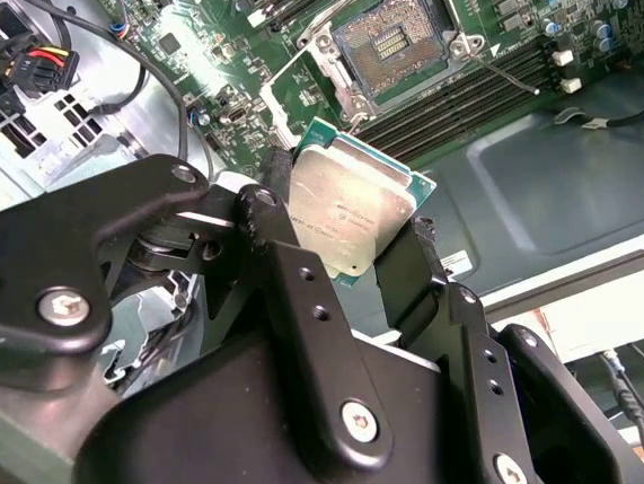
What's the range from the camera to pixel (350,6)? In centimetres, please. 26.4 centimetres
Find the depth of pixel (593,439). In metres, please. 0.090 metres
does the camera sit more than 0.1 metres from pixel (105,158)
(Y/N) Y
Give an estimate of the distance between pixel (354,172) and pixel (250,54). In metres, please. 0.181 metres
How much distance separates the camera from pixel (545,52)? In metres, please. 0.274 metres
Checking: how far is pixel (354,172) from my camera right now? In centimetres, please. 14.3 centimetres
